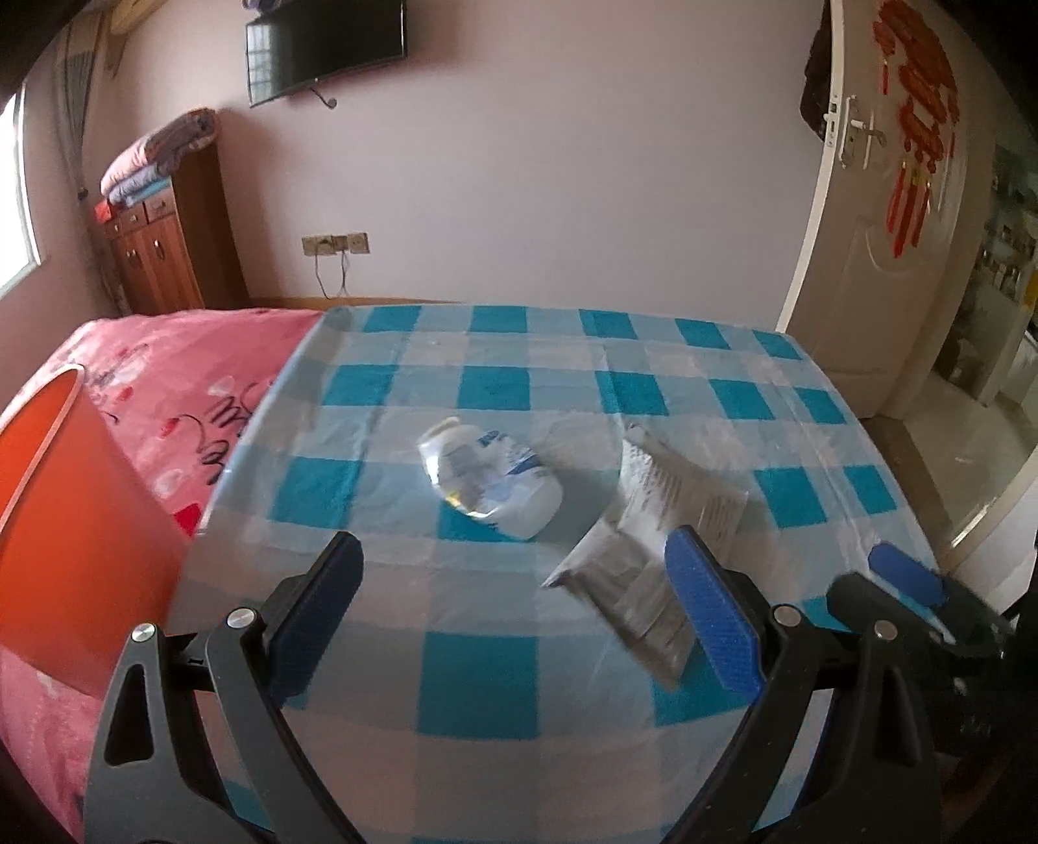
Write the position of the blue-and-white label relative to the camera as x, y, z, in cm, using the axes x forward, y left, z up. (23.2, 1.4, -3.1)
